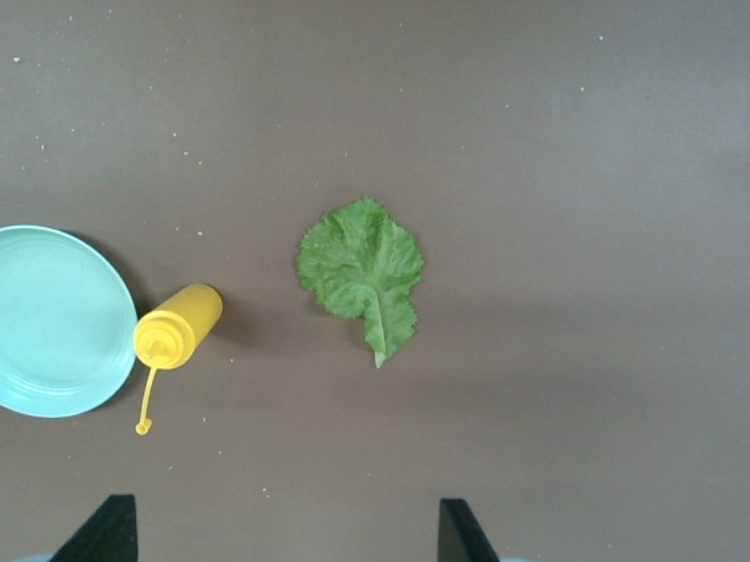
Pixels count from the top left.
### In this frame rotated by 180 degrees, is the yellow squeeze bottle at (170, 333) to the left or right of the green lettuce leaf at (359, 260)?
right

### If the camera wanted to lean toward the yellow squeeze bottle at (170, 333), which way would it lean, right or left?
left

